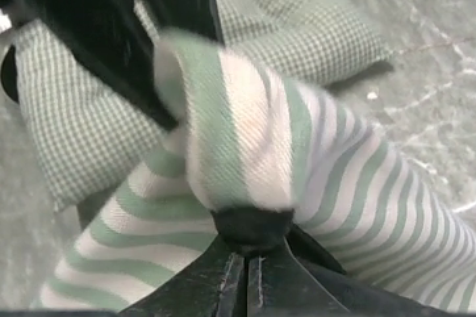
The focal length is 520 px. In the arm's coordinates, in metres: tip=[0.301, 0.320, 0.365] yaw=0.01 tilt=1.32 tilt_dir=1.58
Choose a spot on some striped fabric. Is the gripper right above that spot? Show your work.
Striped fabric: at (264, 140)
Where the gripper would land: (254, 222)
Offset right in the picture ≈ 0.003 m
Offset up in the picture ≈ 0.009 m
Picture right, in the arm's axes = (cos(yaw), sin(yaw)) = (cos(0.01), sin(0.01)) = (1.000, 0.010)
Picture up, in the arm's axes = (-sin(yaw), cos(yaw)) = (-0.010, 1.000)
Move = offset right × picture right + offset up × picture up = 0.003 × (1.000, 0.010) + 0.009 × (-0.010, 1.000) = (0.003, 0.009) m
Target = tip + move = (0.301, 0.320) + (0.003, 0.009) = (0.304, 0.329) m
Length of the move = √(0.003² + 0.009²) = 0.009 m
Lined up (within 0.02 m)? 0.009 < 0.02, so yes
